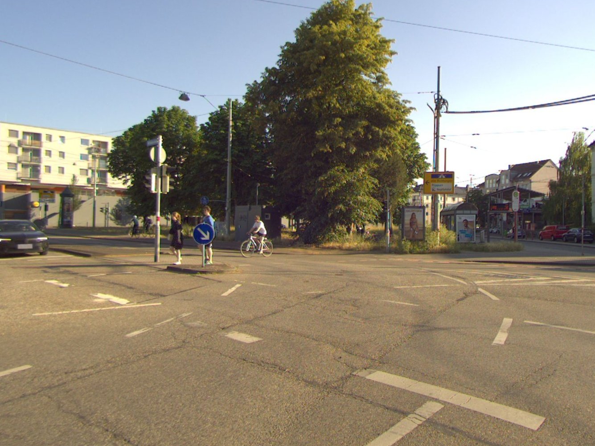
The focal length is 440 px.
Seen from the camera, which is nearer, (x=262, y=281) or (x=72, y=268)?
(x=262, y=281)

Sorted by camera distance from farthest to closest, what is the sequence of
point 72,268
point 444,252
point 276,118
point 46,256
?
point 276,118 > point 444,252 > point 46,256 > point 72,268

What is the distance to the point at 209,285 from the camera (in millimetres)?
9142

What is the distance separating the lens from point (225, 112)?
4291 centimetres

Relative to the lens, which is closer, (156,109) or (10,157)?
(156,109)

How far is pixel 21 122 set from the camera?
270ft

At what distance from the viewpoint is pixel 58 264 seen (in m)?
13.5

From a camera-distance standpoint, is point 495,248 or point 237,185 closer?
point 495,248

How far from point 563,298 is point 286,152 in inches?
916

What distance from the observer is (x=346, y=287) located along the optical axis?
882cm

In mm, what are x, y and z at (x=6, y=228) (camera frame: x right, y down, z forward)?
(-11316, 205, 18127)

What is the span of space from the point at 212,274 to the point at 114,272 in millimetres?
2621

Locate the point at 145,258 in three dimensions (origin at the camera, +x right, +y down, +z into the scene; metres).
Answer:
(-5.15, 1.16, 15.42)

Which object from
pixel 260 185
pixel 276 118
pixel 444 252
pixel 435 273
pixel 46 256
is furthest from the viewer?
pixel 260 185

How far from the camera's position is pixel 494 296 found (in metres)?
7.69

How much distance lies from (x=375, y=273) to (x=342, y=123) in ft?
54.6

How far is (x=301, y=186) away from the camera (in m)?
30.5

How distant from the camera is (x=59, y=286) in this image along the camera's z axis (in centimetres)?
942

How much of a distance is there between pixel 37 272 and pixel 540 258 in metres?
18.9

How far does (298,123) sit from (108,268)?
17102mm

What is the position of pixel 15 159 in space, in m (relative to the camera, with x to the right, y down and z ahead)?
(-49.92, -10.89, 81.87)

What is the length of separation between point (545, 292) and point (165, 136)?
1814 inches

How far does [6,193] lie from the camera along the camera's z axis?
271 ft
